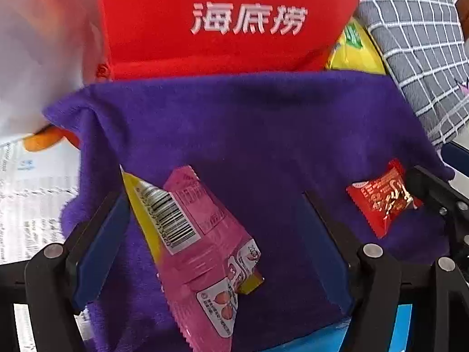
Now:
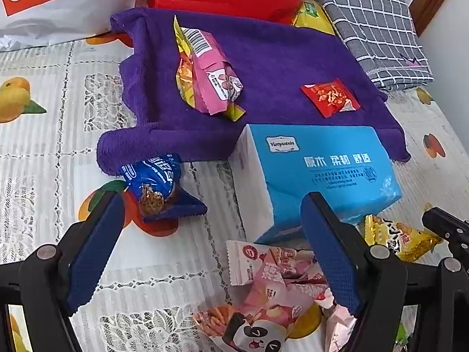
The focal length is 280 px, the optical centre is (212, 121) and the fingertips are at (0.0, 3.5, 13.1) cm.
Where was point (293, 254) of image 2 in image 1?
out of view
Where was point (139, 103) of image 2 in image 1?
[92, 321]
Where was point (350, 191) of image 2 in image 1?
out of view
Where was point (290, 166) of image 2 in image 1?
out of view
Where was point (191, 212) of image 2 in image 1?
out of view
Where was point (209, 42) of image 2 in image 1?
[193, 220]
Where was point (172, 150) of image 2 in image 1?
out of view
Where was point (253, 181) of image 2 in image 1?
out of view
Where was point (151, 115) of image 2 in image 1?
[114, 329]
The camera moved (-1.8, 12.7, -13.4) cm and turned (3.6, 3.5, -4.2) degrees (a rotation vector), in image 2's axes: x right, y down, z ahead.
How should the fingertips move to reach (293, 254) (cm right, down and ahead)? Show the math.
Match in image 1: out of view, so can't triangulate
Estimated depth ≈ 20.2 cm
Right of the camera ≈ 6.6 cm
Down from the camera ≈ 10.8 cm
Offset = (right, down, depth) − fingertips = (6.6, 10.8, 20.2) − (0.0, 3.5, 13.1) = (6.6, 7.3, 7.1) cm
If I closed now, would that point be between the fingertips? no
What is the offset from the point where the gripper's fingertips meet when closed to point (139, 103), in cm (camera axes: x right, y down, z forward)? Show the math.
Match in image 1: (92, 321)
Lens distortion: too large to triangulate
Estimated depth ≈ 24.3 cm
Right of the camera ≈ -6.5 cm
Down from the camera ≈ -1.6 cm
Offset = (right, down, depth) − fingertips = (-6.5, -1.6, 24.3) − (0.0, 3.5, 13.1) = (-6.5, -5.1, 11.2) cm
If I closed now, would that point be between the fingertips? no
